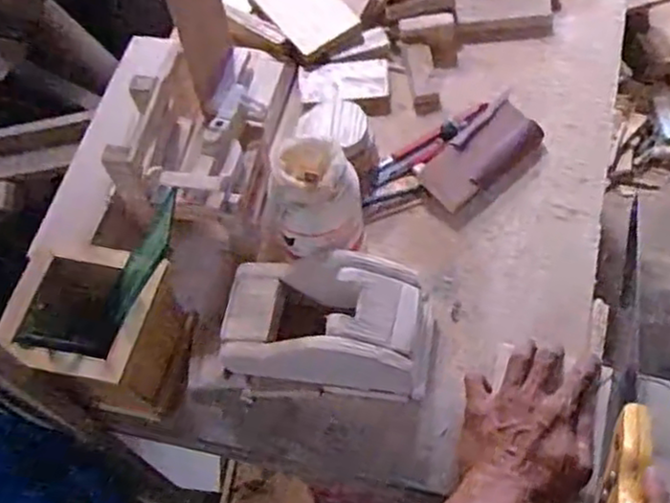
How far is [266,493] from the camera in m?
1.07

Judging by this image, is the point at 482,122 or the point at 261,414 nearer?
the point at 261,414

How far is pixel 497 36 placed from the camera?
0.79 metres

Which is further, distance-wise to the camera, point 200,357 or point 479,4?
point 479,4

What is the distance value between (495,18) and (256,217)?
36.4cm

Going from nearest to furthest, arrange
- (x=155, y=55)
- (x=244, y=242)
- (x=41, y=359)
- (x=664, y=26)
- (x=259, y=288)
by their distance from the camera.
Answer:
(x=41, y=359), (x=259, y=288), (x=244, y=242), (x=155, y=55), (x=664, y=26)

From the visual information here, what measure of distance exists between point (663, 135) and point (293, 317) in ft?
4.94

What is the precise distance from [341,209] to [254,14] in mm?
338

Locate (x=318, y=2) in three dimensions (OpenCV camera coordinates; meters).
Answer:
(-0.018, -0.282, 0.805)

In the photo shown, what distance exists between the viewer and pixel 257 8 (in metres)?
0.82

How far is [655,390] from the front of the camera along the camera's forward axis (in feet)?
1.81

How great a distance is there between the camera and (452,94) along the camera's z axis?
2.486ft

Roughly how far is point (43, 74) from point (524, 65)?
2.483ft

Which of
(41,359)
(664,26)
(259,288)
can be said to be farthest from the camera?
(664,26)

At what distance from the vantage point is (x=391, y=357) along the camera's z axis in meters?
0.53

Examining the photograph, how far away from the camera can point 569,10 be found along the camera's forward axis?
0.80 metres

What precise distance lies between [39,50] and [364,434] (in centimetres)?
84.0

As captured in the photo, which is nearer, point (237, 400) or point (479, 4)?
point (237, 400)

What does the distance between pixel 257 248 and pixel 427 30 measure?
0.32 meters

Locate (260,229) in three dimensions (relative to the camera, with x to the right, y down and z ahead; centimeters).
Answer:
(-7.2, -2.0, 67.9)

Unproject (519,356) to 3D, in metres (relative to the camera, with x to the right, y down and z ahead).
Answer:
(0.155, 0.089, 0.555)

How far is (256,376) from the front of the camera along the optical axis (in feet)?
1.91

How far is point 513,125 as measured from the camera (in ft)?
2.30
